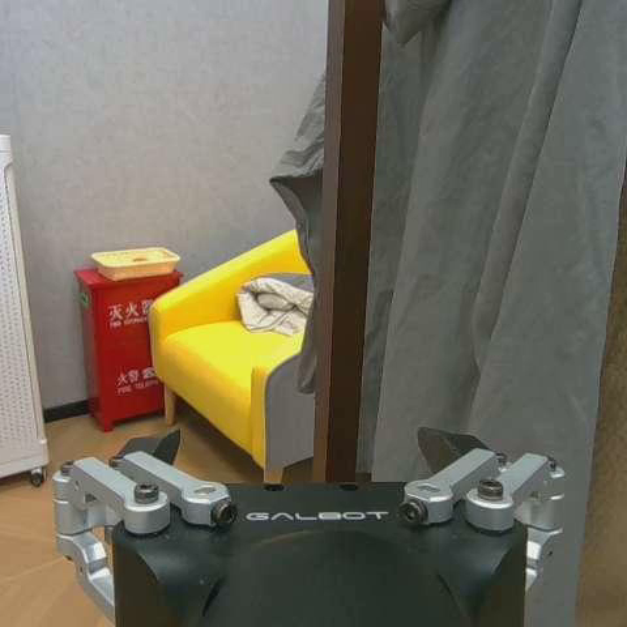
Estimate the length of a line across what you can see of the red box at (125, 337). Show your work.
True span ≈ 53.4 cm
Opposite edges: (123, 420), (127, 280)
Span in pixels = sqrt((127 - 123)^2 + (420 - 280)^2) = 140 px
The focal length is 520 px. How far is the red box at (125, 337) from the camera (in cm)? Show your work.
Depth = focal length * true span / span in pixels = 520 * 53.4 / 140 = 198.3 cm
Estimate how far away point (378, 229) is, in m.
0.472
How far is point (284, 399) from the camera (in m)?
1.326
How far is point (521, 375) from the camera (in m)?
0.286
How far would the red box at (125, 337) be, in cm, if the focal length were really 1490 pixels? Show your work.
Depth = focal length * true span / span in pixels = 1490 * 53.4 / 140 = 568.3 cm
